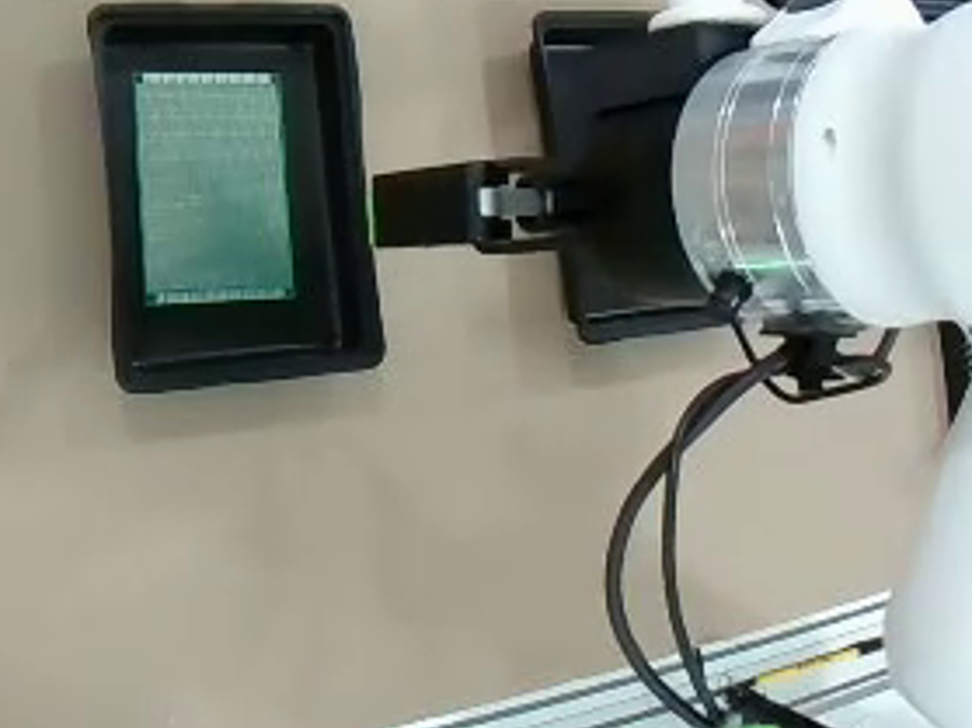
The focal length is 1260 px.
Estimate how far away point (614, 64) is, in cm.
40.3
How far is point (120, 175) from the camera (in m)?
0.614
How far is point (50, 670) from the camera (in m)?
0.602
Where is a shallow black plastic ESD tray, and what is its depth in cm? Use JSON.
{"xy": [325, 325], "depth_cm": 65.9}
